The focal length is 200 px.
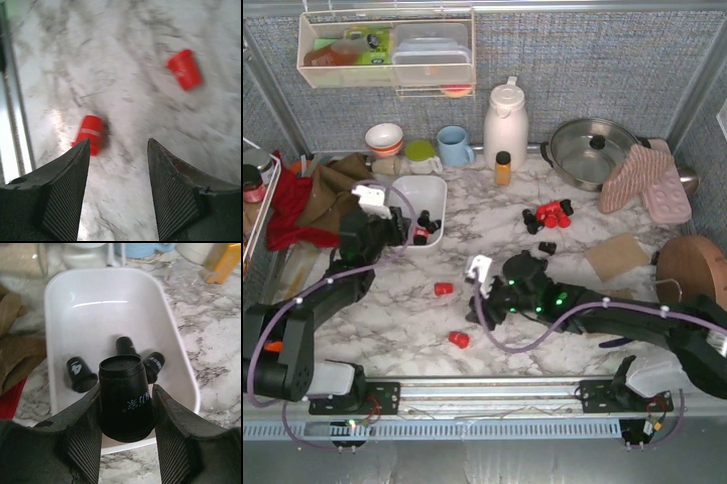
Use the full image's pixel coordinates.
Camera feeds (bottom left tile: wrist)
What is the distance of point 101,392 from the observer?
0.120 meters

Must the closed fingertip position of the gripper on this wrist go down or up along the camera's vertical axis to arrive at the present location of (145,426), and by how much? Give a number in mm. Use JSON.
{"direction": "down", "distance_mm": 22}

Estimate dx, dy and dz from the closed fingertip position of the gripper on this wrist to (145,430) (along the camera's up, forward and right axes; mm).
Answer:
(-23, -27, 13)

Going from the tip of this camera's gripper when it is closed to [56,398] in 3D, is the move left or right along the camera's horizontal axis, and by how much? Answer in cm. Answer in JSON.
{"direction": "left", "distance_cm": 6.8}

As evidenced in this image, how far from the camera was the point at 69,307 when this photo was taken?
1.031ft

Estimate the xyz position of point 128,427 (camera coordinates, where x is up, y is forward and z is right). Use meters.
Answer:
(-0.039, 0.121, 0.005)

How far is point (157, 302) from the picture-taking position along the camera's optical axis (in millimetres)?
289

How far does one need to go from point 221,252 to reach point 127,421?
1.189 ft

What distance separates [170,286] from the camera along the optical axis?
374mm

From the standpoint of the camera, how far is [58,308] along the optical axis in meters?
0.288

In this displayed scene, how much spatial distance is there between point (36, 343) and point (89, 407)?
177 millimetres

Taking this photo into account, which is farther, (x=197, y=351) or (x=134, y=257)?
(x=134, y=257)

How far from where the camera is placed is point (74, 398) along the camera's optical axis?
0.867 feet

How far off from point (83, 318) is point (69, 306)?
1.14 inches

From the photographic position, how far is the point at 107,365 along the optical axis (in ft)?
0.430

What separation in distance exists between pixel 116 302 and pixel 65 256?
0.122 meters

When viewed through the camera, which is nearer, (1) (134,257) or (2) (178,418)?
(2) (178,418)

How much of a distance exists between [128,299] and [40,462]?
0.310 metres

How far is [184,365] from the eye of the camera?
0.783 ft

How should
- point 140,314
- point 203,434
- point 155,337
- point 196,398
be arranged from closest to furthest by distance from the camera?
point 203,434 → point 196,398 → point 155,337 → point 140,314

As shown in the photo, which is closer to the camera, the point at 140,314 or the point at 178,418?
the point at 178,418

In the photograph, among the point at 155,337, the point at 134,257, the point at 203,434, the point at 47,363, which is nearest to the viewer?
the point at 203,434

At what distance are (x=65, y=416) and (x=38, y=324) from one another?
0.852 ft

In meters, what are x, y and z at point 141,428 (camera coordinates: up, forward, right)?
(-0.041, 0.123, 0.014)

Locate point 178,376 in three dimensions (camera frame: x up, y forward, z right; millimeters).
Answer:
(-17, 255, 76)

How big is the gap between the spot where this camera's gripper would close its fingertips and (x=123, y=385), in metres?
0.031

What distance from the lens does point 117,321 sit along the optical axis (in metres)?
0.321
